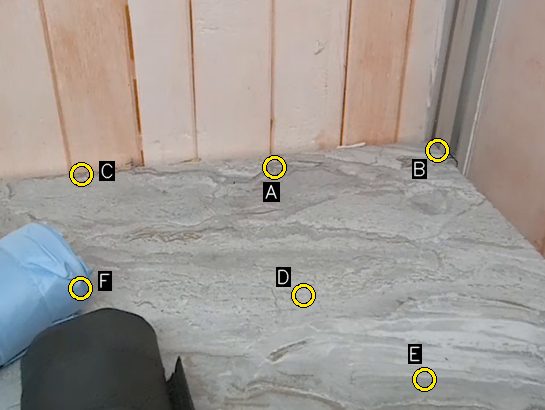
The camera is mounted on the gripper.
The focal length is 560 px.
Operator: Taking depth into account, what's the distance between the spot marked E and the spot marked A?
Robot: 24.8 cm
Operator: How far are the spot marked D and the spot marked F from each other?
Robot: 13.0 cm
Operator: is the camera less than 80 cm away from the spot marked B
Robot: Yes
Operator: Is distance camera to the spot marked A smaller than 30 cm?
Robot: No
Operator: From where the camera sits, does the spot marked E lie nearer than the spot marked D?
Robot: Yes
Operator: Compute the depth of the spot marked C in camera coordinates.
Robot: 47.6 cm
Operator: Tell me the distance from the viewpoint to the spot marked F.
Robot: 28.8 cm
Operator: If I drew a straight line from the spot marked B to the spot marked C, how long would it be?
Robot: 31.9 cm
